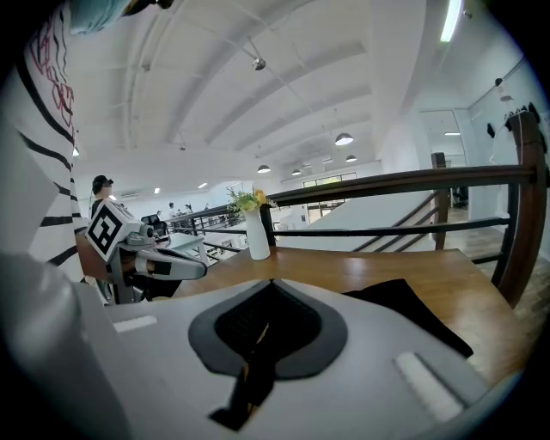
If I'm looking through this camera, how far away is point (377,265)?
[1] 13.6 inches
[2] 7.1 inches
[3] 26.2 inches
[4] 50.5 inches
[1]
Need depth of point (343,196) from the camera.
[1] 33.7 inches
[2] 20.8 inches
[2]
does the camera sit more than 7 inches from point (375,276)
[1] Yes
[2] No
[1]
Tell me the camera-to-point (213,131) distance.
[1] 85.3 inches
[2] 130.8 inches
[2]
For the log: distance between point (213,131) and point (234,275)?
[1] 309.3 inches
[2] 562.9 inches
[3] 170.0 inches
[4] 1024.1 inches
[3]
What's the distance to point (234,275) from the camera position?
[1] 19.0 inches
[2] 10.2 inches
[1]
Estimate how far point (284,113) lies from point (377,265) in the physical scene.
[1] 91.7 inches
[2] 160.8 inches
[2]
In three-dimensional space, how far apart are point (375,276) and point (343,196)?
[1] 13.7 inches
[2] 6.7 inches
[1]
